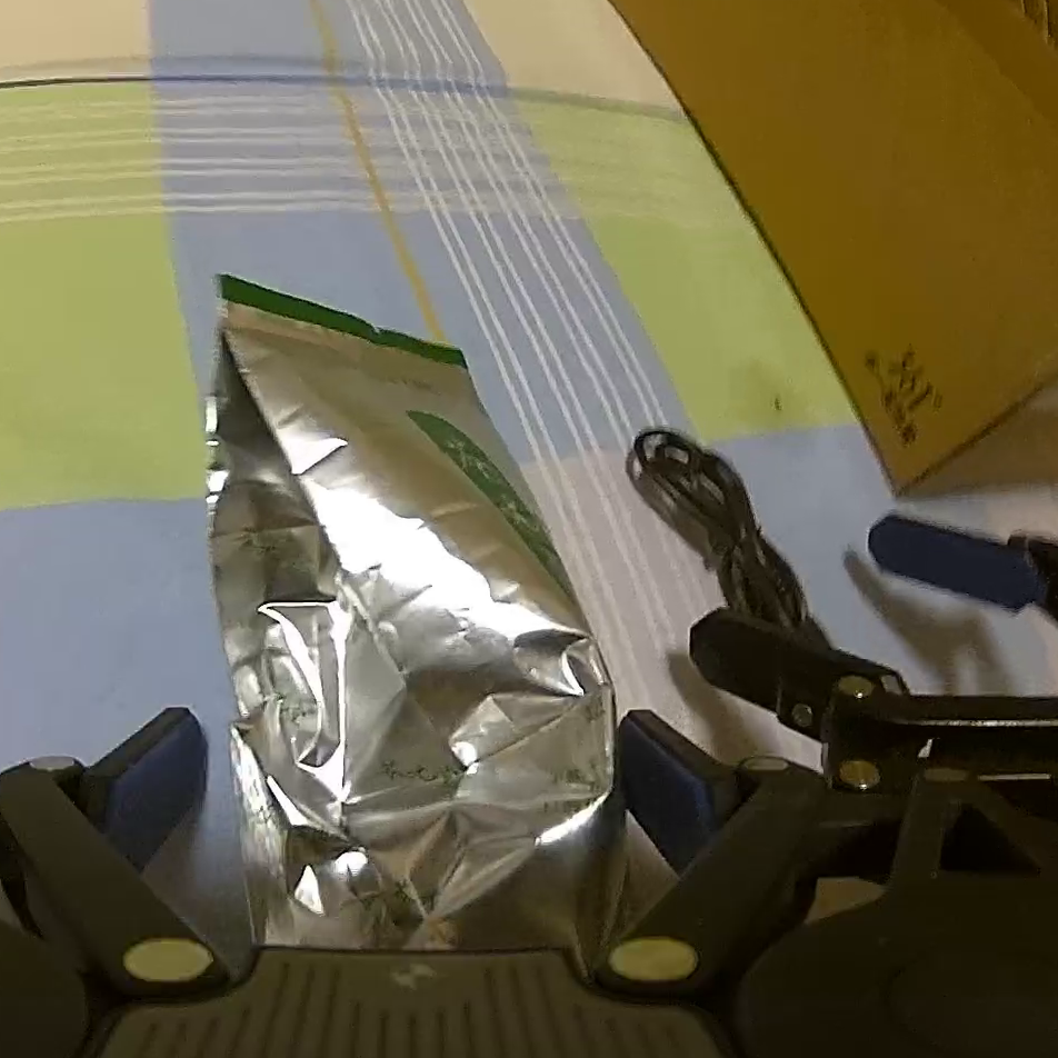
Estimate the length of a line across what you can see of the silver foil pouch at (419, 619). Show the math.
True size ~ 5.9 cm
Opposite edges: (224, 639), (578, 603)
Size in the image = sqrt((578 - 224)**2 + (639 - 603)**2) = 356 px
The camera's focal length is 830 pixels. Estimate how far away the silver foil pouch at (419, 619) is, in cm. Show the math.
Depth = focal length * true size / size in the image = 830 * 5.9 / 356 = 13.8 cm
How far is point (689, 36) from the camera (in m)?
0.331
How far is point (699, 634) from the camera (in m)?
0.189
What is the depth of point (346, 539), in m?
0.134
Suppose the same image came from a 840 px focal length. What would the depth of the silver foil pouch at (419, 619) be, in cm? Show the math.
Depth = focal length * true size / size in the image = 840 * 5.9 / 356 = 13.9 cm
